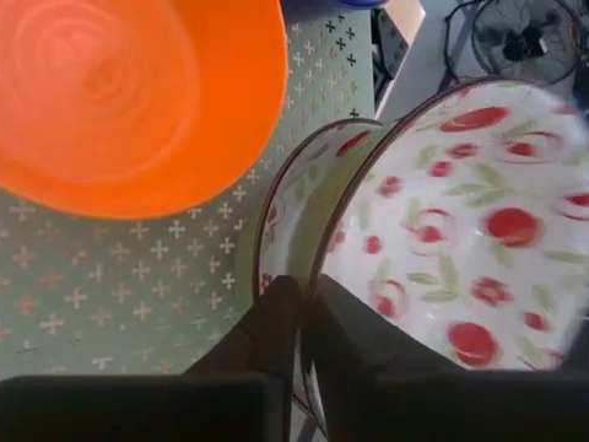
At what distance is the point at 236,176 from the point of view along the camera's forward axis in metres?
0.124

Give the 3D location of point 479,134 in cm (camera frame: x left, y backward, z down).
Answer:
(-6.4, -14.3, -3.0)

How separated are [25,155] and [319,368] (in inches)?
4.14

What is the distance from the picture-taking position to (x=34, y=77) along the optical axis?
119 mm

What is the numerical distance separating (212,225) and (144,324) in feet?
0.158

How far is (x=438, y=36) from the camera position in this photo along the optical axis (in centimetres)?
192.7

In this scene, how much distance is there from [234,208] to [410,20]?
1.452 feet

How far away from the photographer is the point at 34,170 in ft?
0.379

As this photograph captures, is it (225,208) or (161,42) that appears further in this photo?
(225,208)

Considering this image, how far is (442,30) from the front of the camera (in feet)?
6.395

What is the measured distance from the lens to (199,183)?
12.7cm

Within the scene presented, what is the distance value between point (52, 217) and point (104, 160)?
0.086ft

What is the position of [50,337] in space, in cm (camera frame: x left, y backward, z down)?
(8.1, -12.6, 3.9)

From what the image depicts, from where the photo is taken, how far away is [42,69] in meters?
0.120

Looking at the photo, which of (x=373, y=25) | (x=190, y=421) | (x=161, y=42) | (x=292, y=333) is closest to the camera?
(x=190, y=421)

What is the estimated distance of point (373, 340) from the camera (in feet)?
0.230

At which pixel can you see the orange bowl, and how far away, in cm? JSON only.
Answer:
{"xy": [97, 85], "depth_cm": 13.1}

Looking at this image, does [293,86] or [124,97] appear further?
[293,86]
